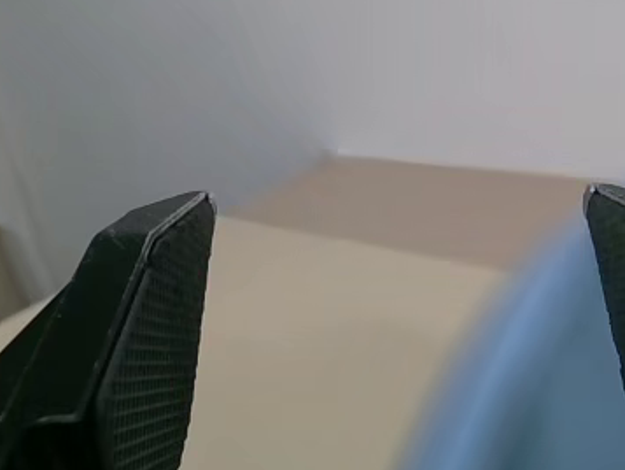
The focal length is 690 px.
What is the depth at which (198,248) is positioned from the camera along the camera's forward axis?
0.094 m

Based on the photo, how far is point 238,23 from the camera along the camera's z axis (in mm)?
825

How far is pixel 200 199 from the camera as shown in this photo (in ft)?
0.321

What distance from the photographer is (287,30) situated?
792 millimetres

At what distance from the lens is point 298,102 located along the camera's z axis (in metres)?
0.831
